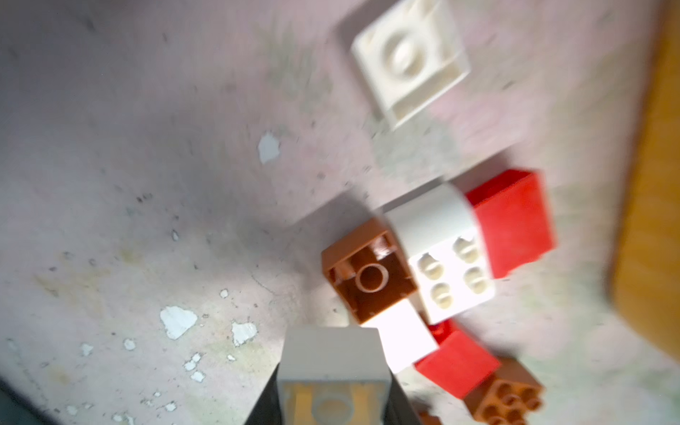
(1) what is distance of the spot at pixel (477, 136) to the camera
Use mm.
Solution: 114 millimeters.
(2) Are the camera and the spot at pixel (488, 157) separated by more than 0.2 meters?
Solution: Nope.
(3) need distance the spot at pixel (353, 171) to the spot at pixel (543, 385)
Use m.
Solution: 0.190 meters.
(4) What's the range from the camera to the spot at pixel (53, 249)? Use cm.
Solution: 10.7 centimeters.
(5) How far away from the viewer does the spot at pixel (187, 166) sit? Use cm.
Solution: 10.4 centimeters.
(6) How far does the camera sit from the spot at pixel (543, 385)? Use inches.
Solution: 6.3 inches.
